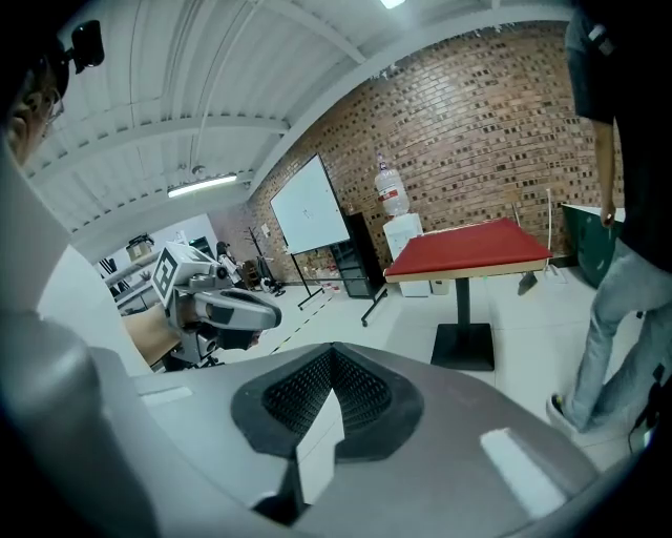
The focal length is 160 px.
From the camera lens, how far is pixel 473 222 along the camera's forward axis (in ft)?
4.126

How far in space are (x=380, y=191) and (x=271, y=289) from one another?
366.4 cm

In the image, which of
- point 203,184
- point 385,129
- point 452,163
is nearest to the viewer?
point 452,163

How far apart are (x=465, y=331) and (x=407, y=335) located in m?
0.481

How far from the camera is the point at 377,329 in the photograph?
142.1 centimetres

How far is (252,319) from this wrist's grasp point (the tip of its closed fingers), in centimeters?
11.1

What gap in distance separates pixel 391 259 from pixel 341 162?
4.658 feet

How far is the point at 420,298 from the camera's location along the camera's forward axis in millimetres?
1562

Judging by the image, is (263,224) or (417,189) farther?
(263,224)

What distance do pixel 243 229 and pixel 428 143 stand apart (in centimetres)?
514.6

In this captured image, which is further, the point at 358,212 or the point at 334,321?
the point at 358,212

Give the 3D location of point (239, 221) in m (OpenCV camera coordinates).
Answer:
(-3.008, -1.427, 4.557)

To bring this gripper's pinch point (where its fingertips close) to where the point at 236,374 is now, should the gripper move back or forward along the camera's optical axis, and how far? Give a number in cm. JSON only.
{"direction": "back", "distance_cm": 4.7}

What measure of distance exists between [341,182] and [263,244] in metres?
3.022

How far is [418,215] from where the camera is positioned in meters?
1.485

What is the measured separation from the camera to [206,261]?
0.218m

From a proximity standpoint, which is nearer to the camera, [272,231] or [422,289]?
[422,289]

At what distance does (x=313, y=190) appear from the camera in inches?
61.66

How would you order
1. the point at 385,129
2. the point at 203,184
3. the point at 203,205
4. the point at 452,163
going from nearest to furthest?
1. the point at 452,163
2. the point at 385,129
3. the point at 203,184
4. the point at 203,205

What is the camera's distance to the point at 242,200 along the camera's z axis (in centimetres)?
356.3

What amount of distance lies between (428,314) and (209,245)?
6781mm

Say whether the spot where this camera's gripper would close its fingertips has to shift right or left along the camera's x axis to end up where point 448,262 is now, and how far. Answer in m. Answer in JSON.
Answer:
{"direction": "right", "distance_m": 0.437}

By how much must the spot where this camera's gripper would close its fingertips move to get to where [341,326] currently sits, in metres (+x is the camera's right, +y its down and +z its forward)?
(0.091, 0.612, 1.578)

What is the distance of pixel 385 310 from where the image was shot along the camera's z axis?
1635 millimetres

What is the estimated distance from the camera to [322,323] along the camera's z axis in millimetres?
1882

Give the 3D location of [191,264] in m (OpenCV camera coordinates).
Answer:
(-0.198, -0.002, 0.178)

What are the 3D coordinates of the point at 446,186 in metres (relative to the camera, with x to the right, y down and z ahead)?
(1.110, -0.783, 1.281)
